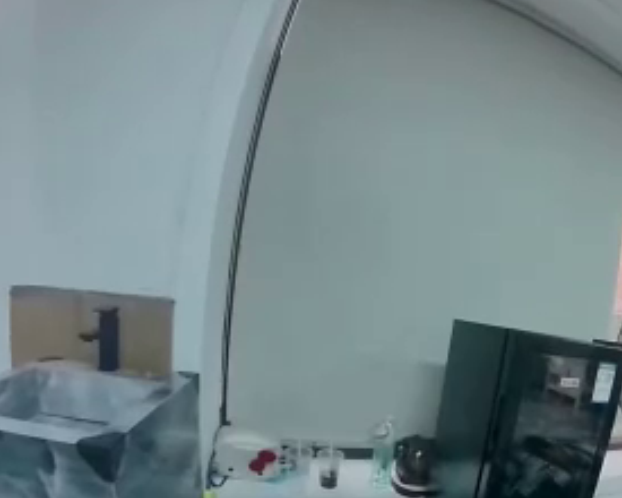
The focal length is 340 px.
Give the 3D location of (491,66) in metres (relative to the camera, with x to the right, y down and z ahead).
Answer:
(0.719, -0.859, 1.387)

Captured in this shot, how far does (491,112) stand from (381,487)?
1.597 meters

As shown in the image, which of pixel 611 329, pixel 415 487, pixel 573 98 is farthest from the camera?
pixel 573 98

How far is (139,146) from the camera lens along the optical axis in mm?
1117

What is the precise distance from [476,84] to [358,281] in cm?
98.5

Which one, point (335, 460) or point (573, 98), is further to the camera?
point (573, 98)

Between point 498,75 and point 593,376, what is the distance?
4.430 feet

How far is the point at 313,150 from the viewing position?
1323 mm

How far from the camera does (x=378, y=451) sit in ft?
3.451

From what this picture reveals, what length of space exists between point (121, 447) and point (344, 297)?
0.877 meters

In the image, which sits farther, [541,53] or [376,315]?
[541,53]

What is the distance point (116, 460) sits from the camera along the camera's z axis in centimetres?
49.9

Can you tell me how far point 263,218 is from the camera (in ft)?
4.232

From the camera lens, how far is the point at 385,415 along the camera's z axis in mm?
1194

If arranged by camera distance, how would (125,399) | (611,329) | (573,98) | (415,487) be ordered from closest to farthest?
(125,399), (415,487), (611,329), (573,98)

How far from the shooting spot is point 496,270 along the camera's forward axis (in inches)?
49.95

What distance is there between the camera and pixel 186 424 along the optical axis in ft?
2.828

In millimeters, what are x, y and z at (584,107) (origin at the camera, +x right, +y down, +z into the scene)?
(1255, -815, 1386)

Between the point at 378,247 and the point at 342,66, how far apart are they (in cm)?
72.7

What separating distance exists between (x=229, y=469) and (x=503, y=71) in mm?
1945

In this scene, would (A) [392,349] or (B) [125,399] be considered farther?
(A) [392,349]

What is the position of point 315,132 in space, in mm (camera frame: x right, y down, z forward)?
(6, -427, 1331)

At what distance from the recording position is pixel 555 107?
1374mm
